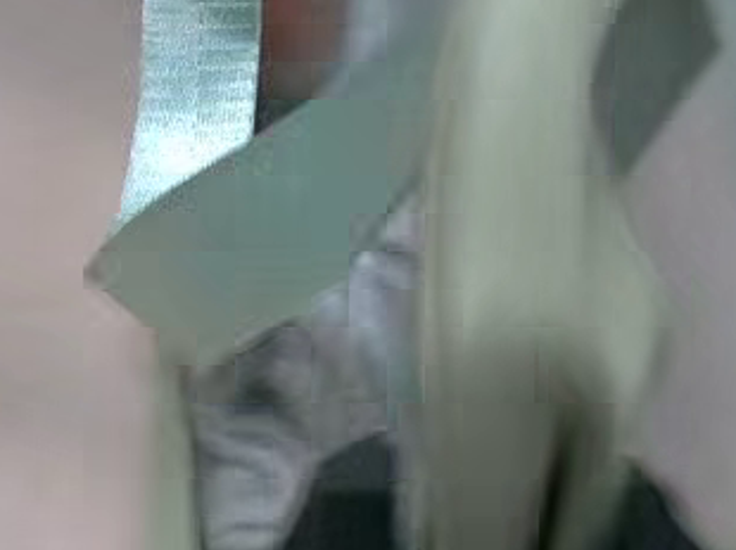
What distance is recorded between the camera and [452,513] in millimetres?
67

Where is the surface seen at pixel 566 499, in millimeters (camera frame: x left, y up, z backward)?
(-15, -16, -67)

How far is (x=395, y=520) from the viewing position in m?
0.066

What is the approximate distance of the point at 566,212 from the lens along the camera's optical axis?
0.068m

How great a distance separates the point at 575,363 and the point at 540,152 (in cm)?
1.5

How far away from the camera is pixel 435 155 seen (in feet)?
0.231

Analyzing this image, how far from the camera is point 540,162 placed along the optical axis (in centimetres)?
6.8

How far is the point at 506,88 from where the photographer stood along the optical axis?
69 millimetres

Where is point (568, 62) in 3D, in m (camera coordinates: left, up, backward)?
(-0.015, 0.016, -0.072)

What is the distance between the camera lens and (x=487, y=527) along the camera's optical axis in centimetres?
6.8

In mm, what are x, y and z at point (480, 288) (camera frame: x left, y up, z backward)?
(-8, -1, -65)

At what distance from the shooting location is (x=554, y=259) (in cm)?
6.6

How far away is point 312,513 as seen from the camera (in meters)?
0.067
